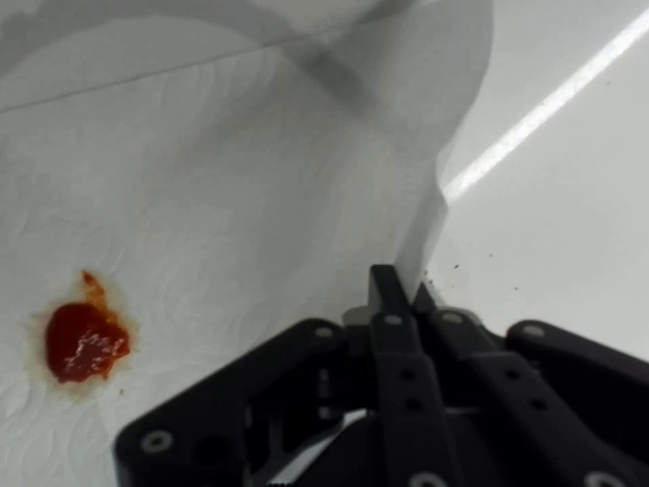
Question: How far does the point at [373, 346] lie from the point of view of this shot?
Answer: Maybe 0.113 meters.

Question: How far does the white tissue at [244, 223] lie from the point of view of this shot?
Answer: Maybe 0.212 meters.

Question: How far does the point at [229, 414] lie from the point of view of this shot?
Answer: Maybe 0.091 meters.

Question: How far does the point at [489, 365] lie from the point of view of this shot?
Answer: Maybe 0.101 meters.

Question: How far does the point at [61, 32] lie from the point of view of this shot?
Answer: Maybe 0.175 meters.

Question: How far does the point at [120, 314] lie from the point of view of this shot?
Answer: Maybe 0.204 meters.

